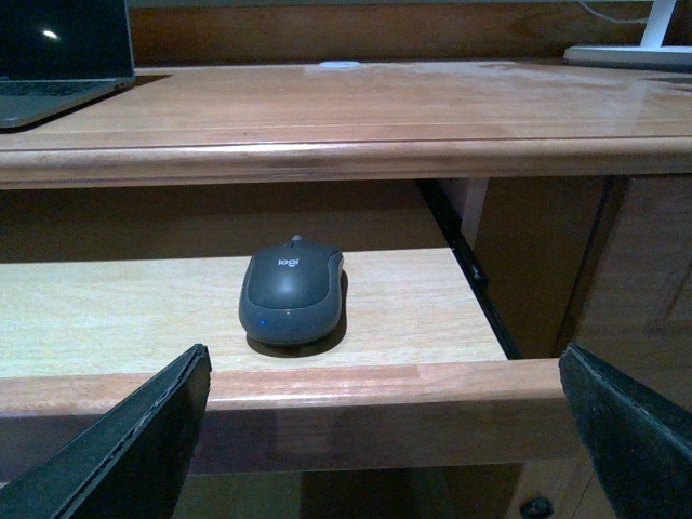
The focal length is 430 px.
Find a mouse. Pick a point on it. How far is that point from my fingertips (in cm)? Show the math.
Where the fingertips would meet: at (380, 361), depth ≈ 10.0 cm
Mouse: at (289, 307), depth ≈ 22.3 cm
Forward = object depth - fingertip depth = 22.3 - 10.0 = 12.3 cm
Right of the fingertips ≈ -3.7 cm
Down from the fingertips ≈ 0.0 cm
Total distance = √(forward² + right² + down²) = √(12.3² + (-3.7)² + 0.0²) = 12.8 cm
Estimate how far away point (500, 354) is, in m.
0.226
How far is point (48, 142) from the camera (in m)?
0.298
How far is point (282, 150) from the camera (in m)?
0.284
